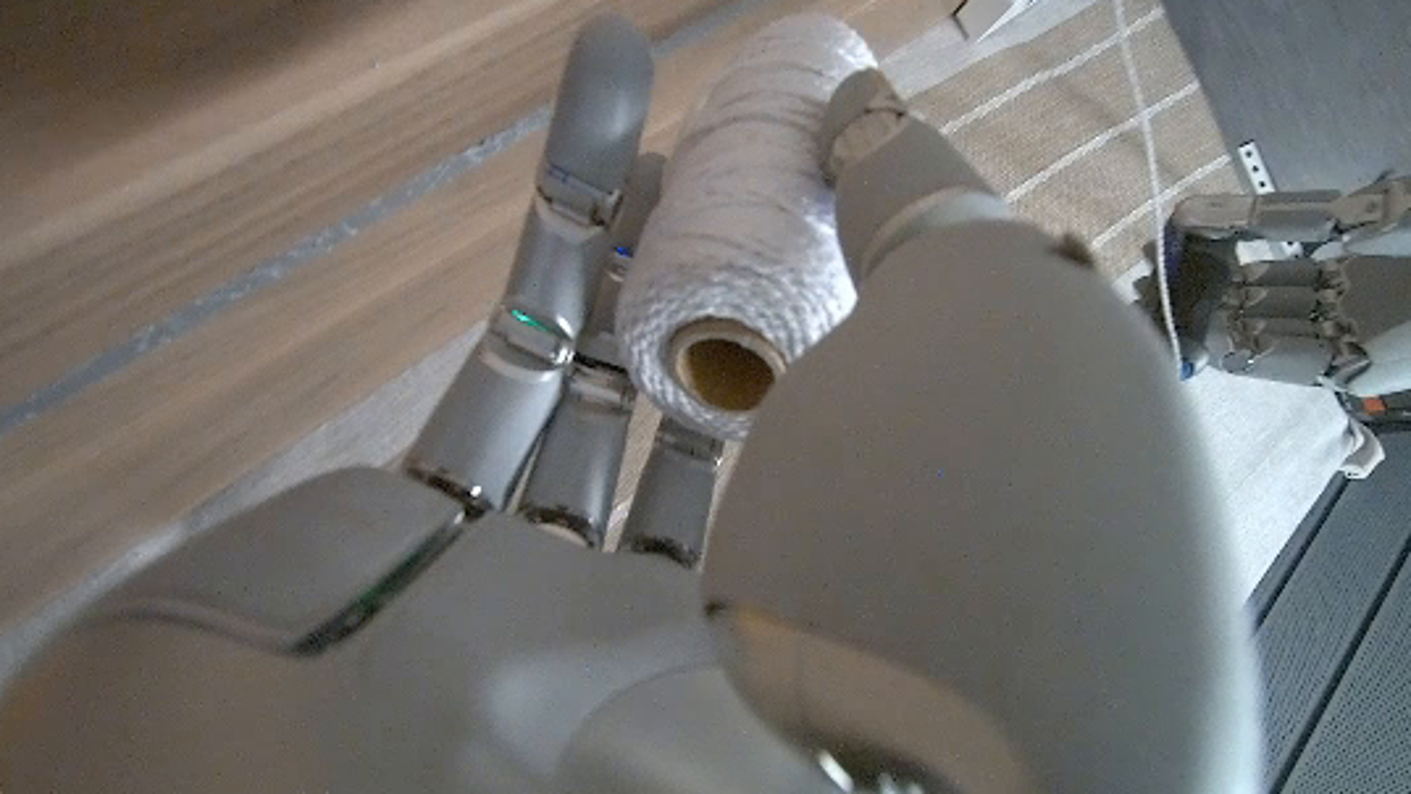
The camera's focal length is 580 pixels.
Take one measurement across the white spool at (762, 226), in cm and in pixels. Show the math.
Actual size ≈ 9.2 cm
Opposite edges: (691, 424), (838, 18)
Apparent size = sqrt((838 - 691)^2 + (424 - 18)^2) = 432 px
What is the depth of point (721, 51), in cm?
38.5
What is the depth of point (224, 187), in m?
0.207
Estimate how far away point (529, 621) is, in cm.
6.1
